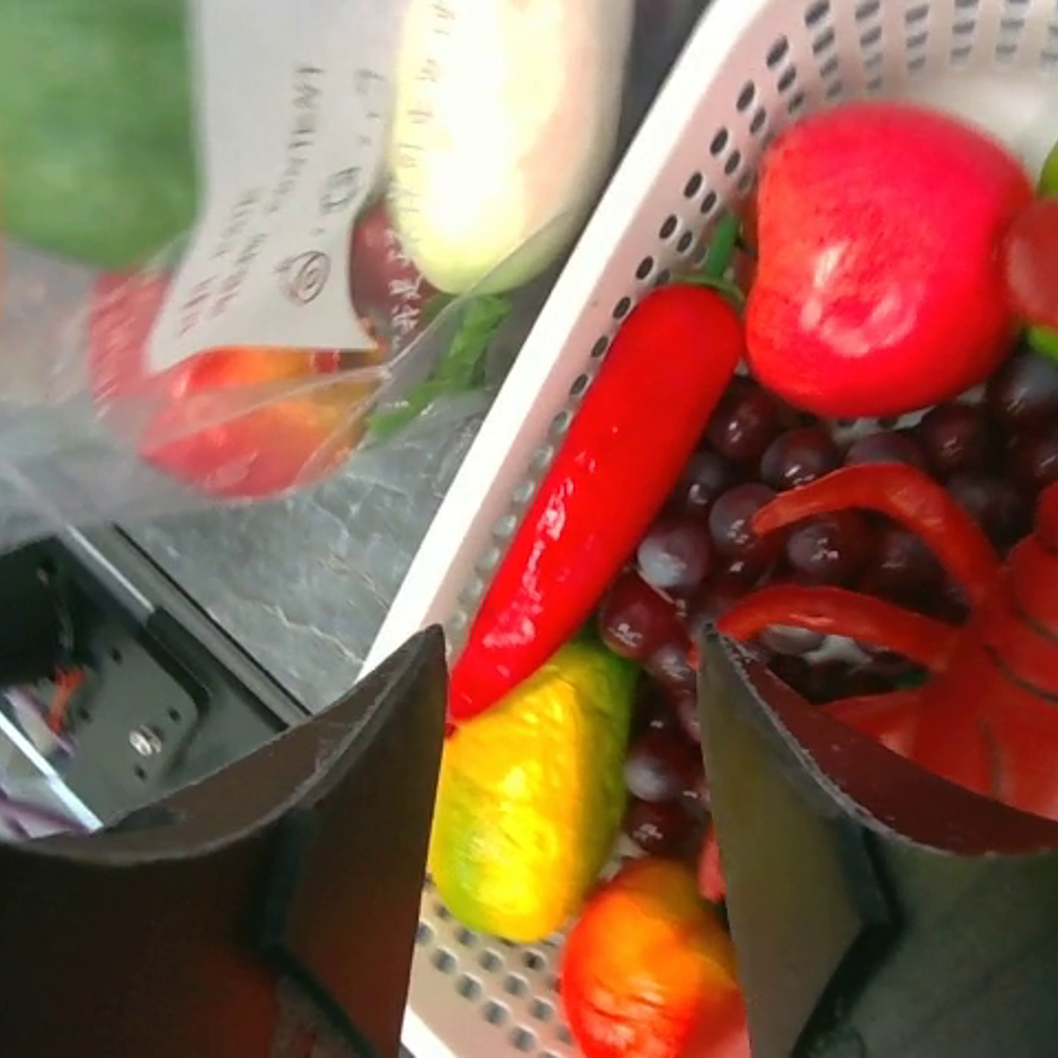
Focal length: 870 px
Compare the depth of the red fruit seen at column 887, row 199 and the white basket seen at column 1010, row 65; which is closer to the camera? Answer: red fruit
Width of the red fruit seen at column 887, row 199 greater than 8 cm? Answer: no
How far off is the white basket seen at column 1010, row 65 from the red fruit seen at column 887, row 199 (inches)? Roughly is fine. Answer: 3
